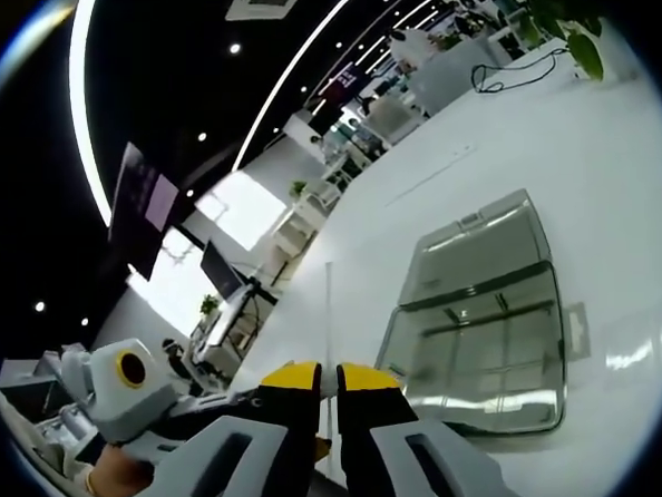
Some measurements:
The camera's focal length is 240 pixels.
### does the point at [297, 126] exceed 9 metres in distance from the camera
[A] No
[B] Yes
A

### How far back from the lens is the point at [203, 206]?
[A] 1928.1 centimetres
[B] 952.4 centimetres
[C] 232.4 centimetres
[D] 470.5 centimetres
D

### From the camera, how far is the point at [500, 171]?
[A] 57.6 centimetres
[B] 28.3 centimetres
B

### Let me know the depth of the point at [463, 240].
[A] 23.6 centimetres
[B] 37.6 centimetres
A

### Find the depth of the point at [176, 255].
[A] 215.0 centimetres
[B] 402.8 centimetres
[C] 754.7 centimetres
B

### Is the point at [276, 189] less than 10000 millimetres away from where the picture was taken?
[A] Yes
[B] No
A

